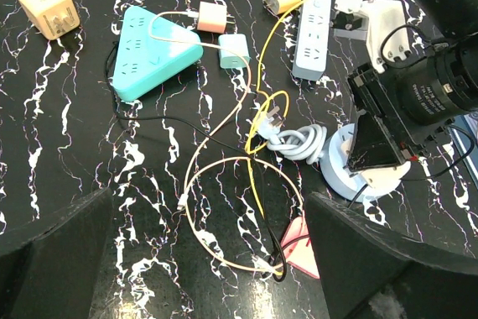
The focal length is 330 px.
Which object is farther from the gripper's fingertips in 3D space, the orange cube at (x=49, y=7) or the hub at (x=340, y=169)?
(A) the orange cube (B) the hub
Answer: A
Choose one: which is farther from the gripper's fingertips, the white strip at (x=314, y=33) or the teal triangular strip at (x=151, y=50)?
(A) the white strip (B) the teal triangular strip
Answer: A
